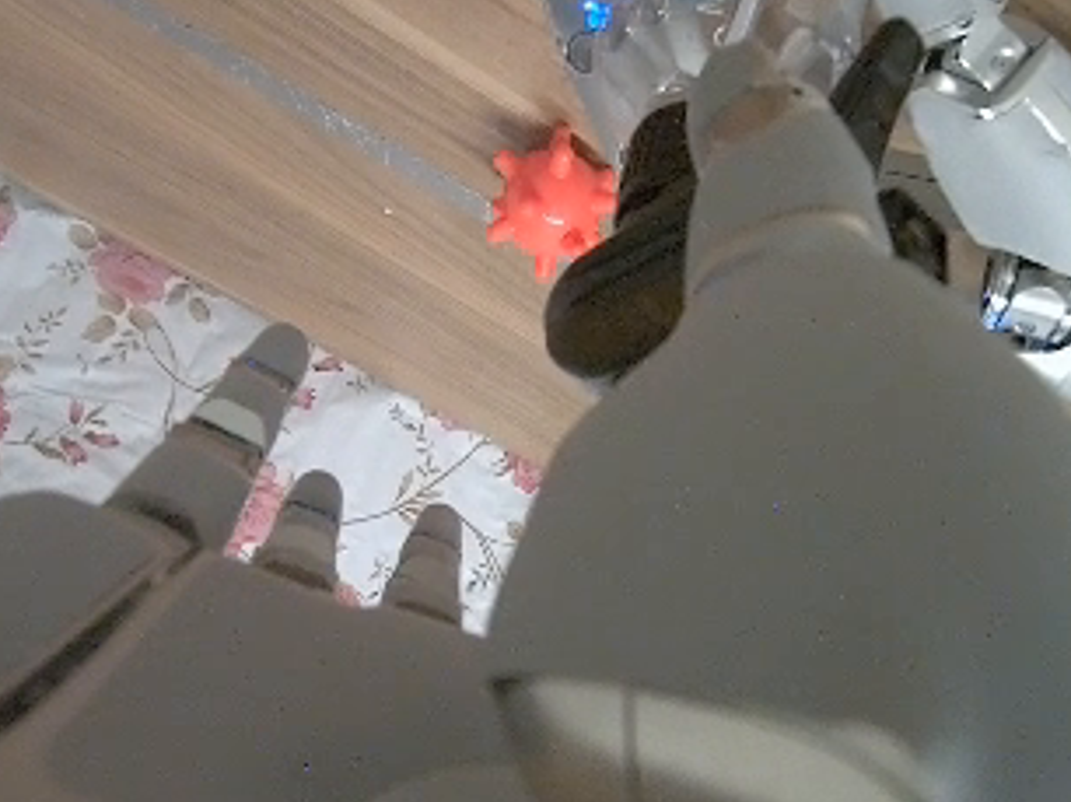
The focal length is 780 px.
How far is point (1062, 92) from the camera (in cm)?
17.7
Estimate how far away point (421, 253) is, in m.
0.509
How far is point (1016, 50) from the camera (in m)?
0.177
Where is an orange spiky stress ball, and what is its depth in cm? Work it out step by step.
Position in the image: (561, 190)
Opposite edges: (507, 239), (586, 160)
Size in pixels = sqrt((586 - 507)^2 + (239 - 160)^2) = 112 px
Real size ≈ 5.1 cm
Distance from the camera = focal length * real size / size in pixels = 780 * 5.1 / 112 = 35.5 cm
